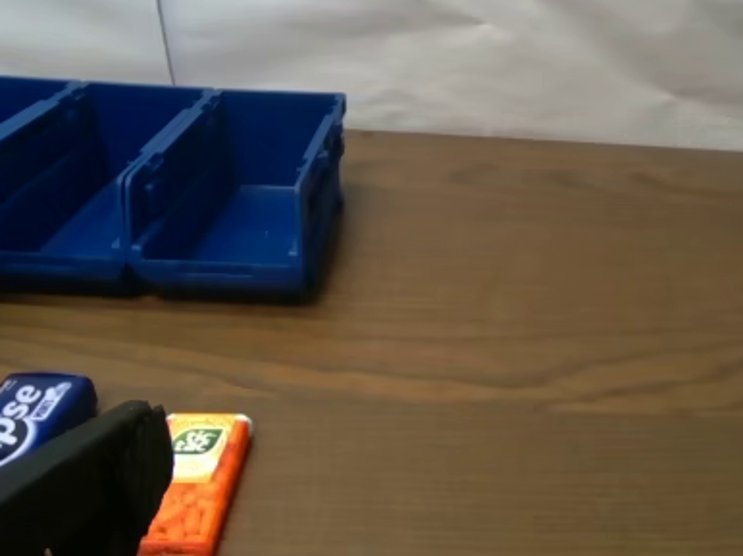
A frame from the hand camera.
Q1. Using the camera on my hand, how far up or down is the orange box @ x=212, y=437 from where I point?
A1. down by 14.0 centimetres

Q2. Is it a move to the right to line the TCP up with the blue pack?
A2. no

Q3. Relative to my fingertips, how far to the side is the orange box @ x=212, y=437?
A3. left by 11.3 centimetres

